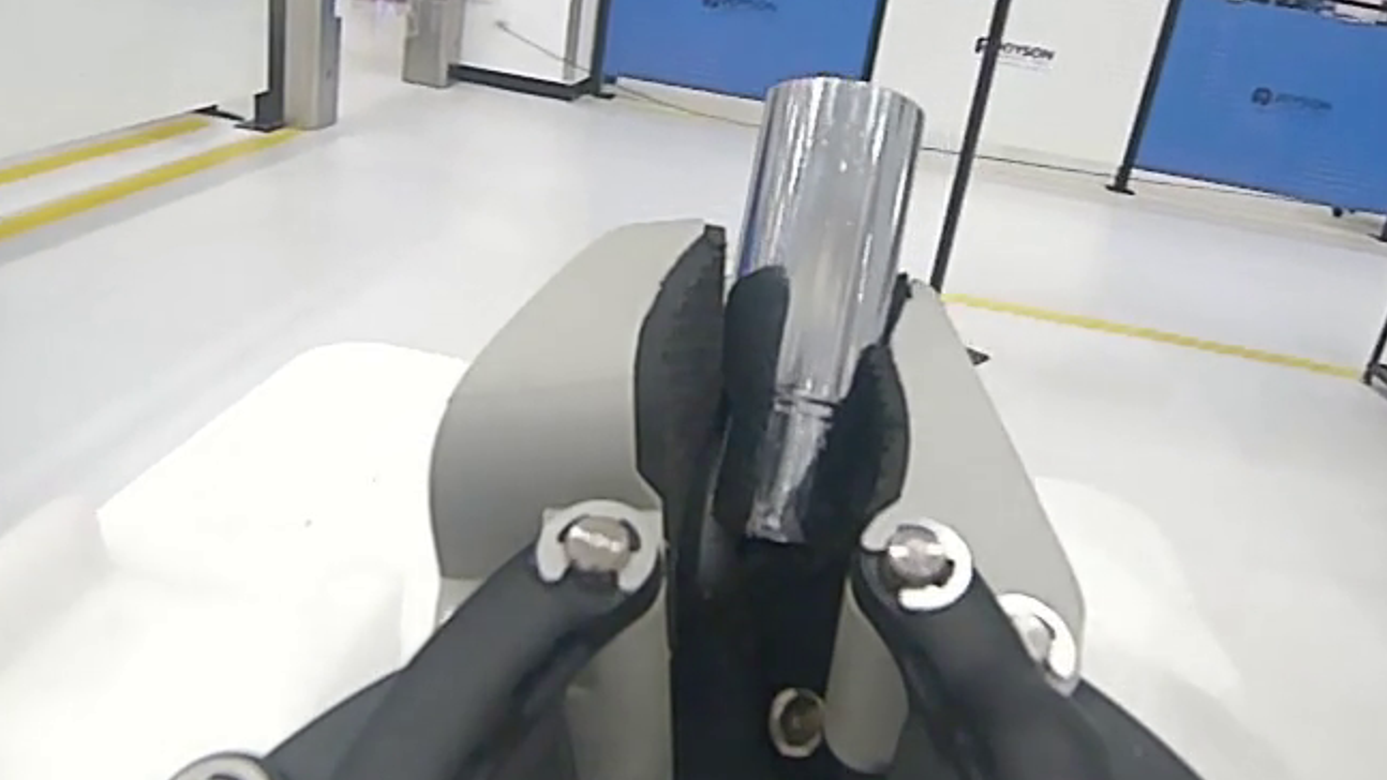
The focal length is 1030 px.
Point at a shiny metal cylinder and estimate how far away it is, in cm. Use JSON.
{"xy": [832, 172], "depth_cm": 11.4}
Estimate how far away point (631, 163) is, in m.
4.096
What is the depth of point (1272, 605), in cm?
181.8
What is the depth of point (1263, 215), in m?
5.021
